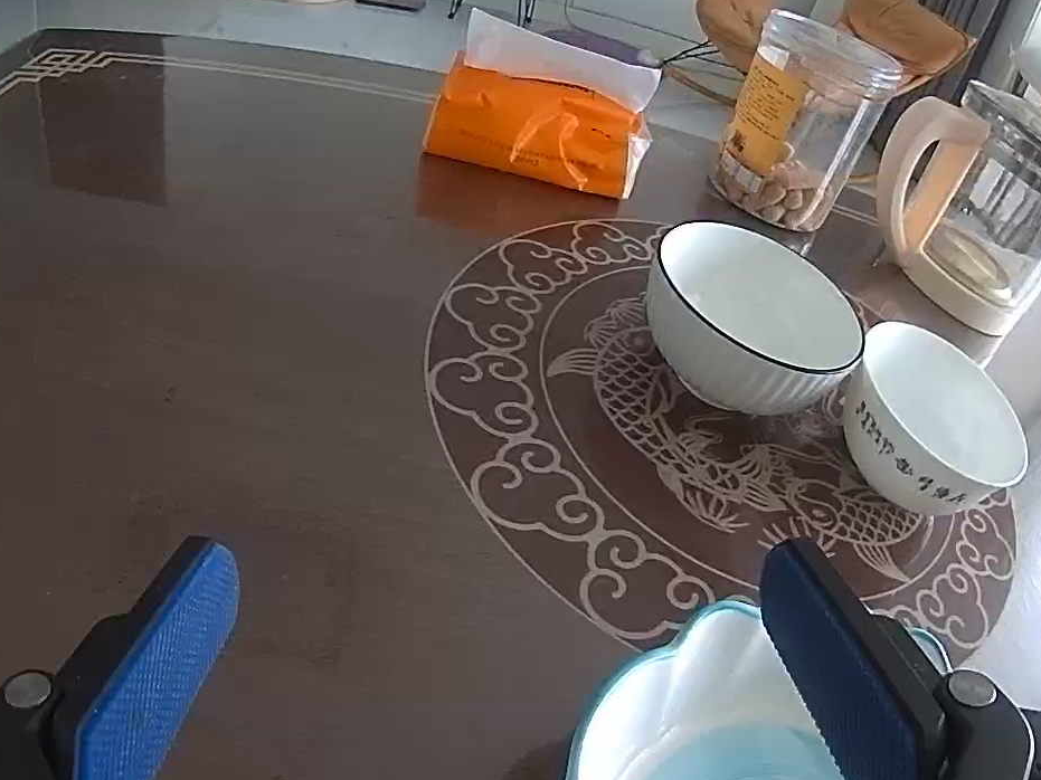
To slide the cream handle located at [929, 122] to the nearest side edge of the photo, which way should it move, right or left?
Right.
With col = int(2 * x / width), which index would the white black-rimmed bowl located at [711, 268] get, column 0 or column 1?
Column 1.
With sorted(objs, key=lambda o: -o.x), would the white black-rimmed bowl located at [711, 268] appear after or before a detection at the image's centre column?
Before.
If this image had been mistakenly mirrored left-to-right, on which side of the cream handle would the orange tissue pack appear, left or right?
Right.
